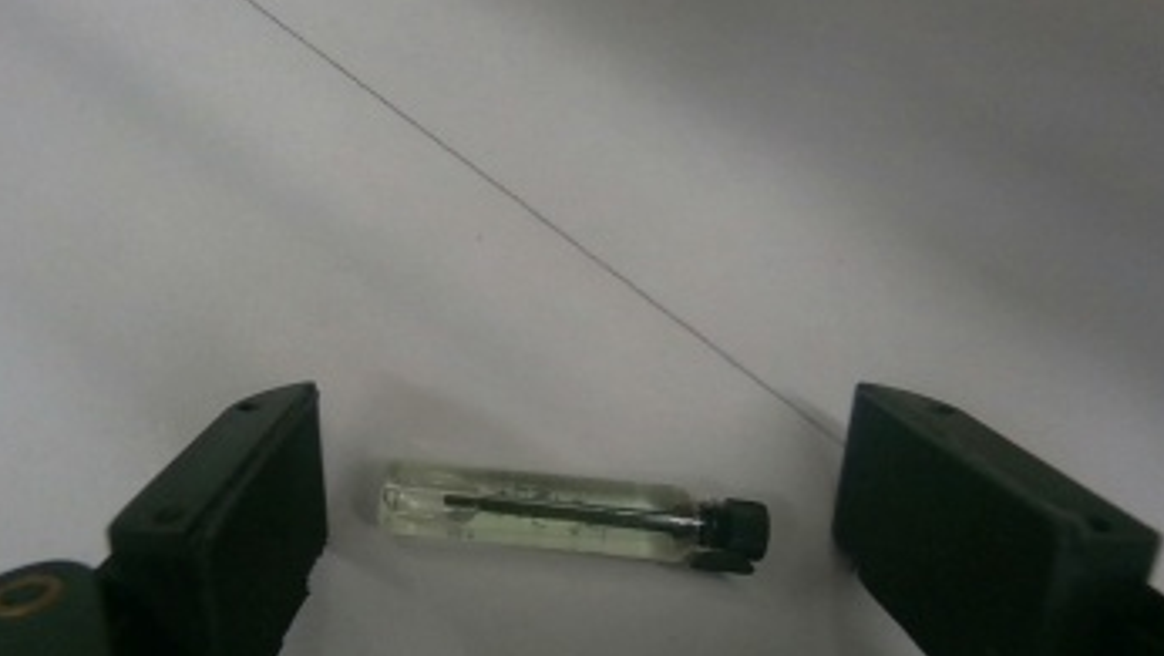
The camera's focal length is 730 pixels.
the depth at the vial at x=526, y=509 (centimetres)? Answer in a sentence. The estimated depth of the vial at x=526, y=509 from the camera is 10.0 centimetres.
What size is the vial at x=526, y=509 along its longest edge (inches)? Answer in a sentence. The estimated length of the vial at x=526, y=509 is 2.1 inches.
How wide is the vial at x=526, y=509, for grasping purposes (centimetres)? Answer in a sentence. Measured across, the vial at x=526, y=509 comes to 1.0 centimetres.
